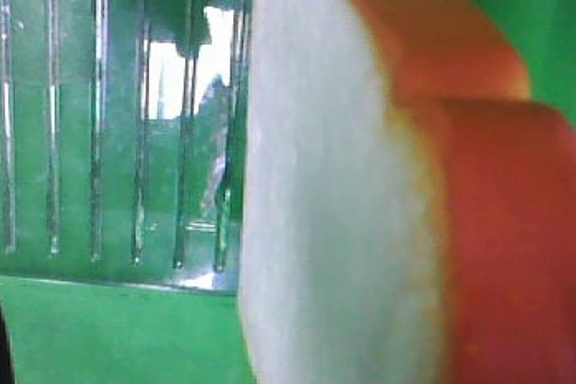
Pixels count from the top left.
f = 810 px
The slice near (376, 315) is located 34 millimetres from the end effector's fingertips.
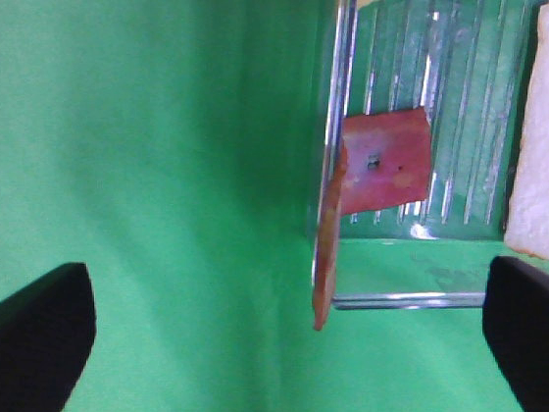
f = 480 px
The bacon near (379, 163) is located 106 millimetres from the end effector's fingertips.
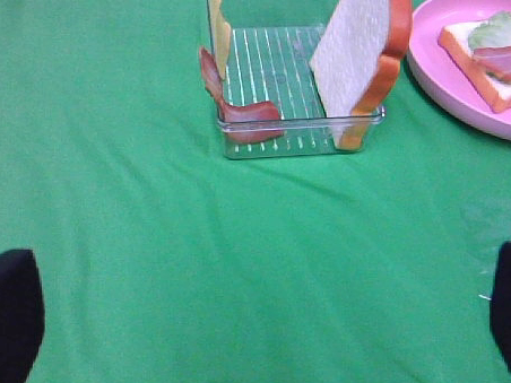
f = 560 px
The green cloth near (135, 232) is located 309 millimetres from the end effector's fingertips.
